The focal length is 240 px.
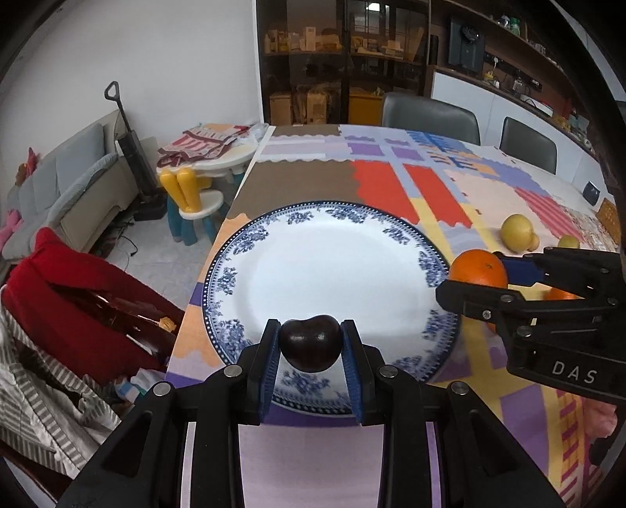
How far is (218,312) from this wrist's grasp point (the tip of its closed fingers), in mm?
79

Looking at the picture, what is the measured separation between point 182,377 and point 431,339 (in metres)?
0.182

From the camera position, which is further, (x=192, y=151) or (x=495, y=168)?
(x=192, y=151)

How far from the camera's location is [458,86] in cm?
74.6

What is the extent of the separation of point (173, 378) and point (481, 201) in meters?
0.452

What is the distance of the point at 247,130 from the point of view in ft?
3.705

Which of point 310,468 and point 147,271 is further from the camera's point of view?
point 147,271

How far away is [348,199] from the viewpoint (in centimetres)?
29.5

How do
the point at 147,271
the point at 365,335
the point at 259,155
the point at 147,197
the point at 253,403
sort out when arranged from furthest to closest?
1. the point at 147,197
2. the point at 147,271
3. the point at 259,155
4. the point at 365,335
5. the point at 253,403

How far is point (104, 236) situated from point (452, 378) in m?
2.147

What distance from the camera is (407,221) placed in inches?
10.45

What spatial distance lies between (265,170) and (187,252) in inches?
43.68

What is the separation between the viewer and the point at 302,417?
133 millimetres

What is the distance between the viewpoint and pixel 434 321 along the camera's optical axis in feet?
0.541

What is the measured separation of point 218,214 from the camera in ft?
4.431

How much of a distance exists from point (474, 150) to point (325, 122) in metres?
0.882

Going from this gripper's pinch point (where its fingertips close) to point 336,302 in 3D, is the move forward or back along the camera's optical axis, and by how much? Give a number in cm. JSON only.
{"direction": "forward", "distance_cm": 5.7}

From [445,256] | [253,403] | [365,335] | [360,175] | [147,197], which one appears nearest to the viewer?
[253,403]

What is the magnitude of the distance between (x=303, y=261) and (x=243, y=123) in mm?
1494

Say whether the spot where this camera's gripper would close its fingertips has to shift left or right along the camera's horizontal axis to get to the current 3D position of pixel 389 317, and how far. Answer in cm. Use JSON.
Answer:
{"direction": "right", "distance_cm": 6.2}

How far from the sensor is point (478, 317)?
96 millimetres

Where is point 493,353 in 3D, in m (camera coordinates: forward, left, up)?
(0.151, -0.156, -0.074)

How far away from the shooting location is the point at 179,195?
102.3cm

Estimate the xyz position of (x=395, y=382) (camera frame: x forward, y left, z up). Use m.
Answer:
(0.070, -0.029, -0.039)

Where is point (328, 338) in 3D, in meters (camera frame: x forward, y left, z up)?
(0.103, -0.008, -0.032)

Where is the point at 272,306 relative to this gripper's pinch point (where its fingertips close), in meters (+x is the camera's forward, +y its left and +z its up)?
(0.056, 0.029, 0.003)

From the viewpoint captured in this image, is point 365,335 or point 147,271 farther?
point 147,271
